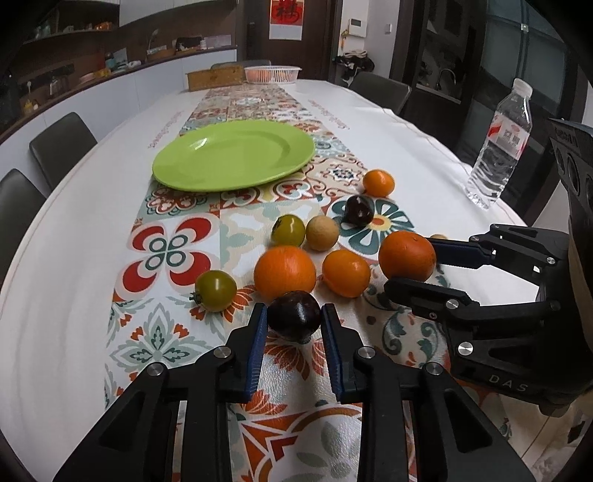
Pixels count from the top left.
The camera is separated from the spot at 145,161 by 29.3 centimetres.
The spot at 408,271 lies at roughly 12.5 centimetres from the camera.
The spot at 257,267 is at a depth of 14.0 centimetres.
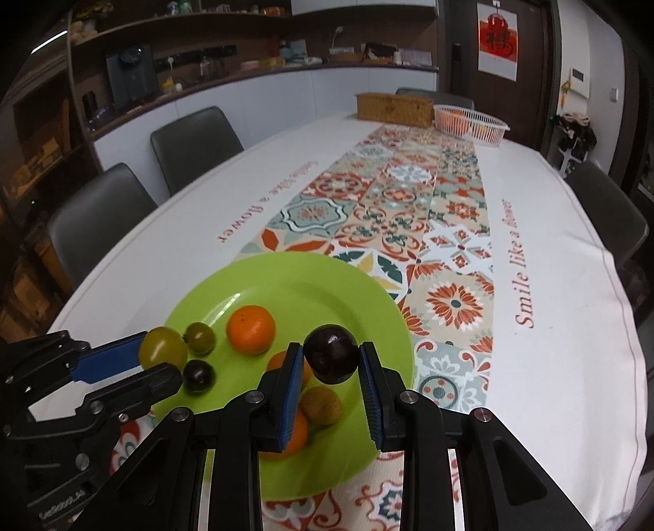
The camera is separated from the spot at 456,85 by 136.0 centimetres.
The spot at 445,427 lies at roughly 6.3 centimetres from the camera.
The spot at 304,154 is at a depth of 51.1 centimetres.
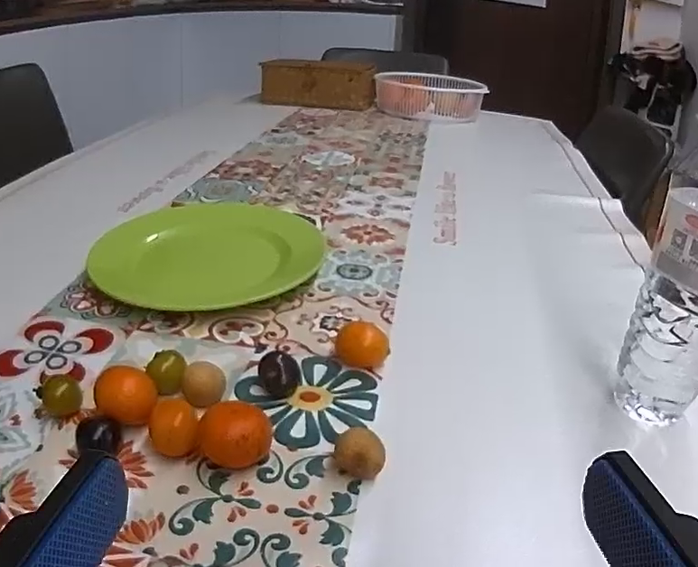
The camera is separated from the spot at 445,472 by 29.7 centimetres.
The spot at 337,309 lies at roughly 44.5 centimetres from the camera.
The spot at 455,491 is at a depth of 28.4 centimetres.
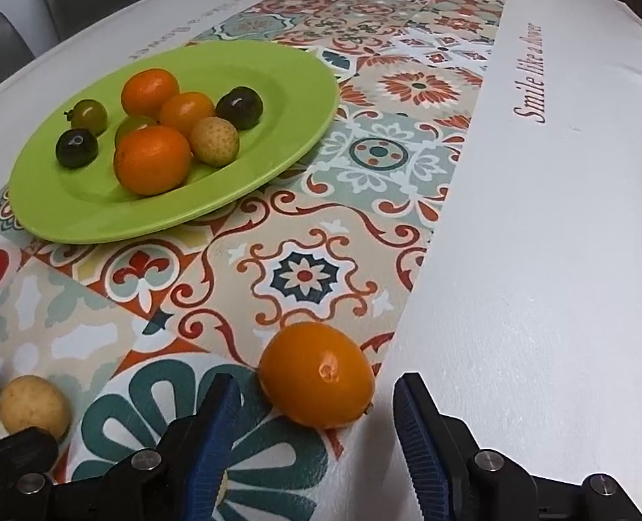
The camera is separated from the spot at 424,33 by 33.9 centimetres.
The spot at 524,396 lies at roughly 12.9 centimetres from the camera.
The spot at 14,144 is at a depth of 27.3 centimetres.
